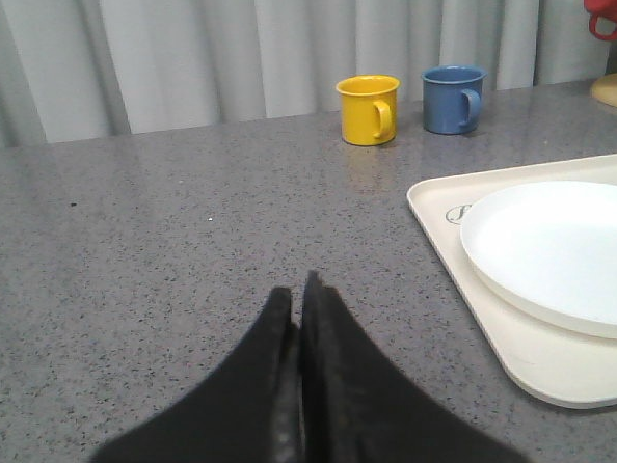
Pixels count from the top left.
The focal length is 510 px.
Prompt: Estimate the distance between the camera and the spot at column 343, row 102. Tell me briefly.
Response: 24.2 inches, roughly.

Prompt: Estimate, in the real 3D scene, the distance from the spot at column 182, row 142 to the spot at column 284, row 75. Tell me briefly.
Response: I'd say 6.8 inches.

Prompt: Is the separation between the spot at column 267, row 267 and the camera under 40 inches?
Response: yes

